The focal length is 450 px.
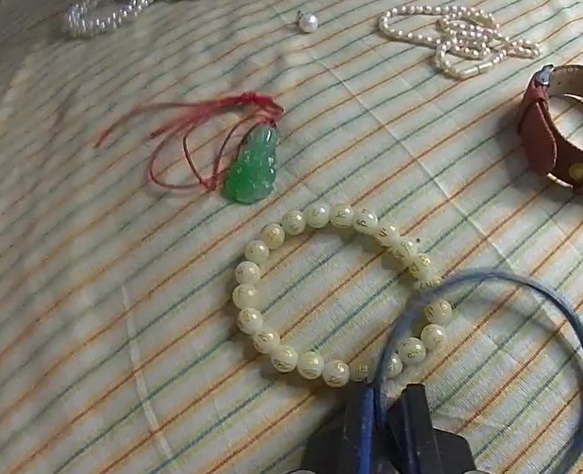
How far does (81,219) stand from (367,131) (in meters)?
0.109

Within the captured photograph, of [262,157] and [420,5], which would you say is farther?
[420,5]

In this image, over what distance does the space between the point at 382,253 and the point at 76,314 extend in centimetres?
10.3

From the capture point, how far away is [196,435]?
4.62 inches

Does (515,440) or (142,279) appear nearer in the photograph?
(515,440)

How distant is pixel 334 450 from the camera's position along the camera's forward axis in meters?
0.087

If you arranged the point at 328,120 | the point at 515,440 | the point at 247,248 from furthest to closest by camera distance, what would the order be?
the point at 328,120 → the point at 247,248 → the point at 515,440

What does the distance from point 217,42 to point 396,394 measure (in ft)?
0.530

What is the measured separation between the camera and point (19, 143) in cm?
17.6

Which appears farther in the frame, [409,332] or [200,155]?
[200,155]

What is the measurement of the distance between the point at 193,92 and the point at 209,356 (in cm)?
10.6

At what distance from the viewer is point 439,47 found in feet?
0.565

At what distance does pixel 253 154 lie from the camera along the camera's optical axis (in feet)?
0.506

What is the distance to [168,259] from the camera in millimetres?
143

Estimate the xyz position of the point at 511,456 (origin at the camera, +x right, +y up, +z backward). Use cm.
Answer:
(6.0, -6.2, -10.4)

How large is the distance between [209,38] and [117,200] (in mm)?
87

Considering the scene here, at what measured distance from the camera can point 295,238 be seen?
0.142 m

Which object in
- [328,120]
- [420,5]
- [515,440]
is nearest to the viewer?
[515,440]

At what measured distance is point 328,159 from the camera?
153 mm

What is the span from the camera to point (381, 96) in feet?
0.541

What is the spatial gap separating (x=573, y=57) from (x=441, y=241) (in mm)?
132

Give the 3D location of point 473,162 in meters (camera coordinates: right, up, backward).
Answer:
(0.063, 0.027, -0.148)

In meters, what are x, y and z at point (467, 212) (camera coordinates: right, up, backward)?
(0.057, 0.009, -0.139)
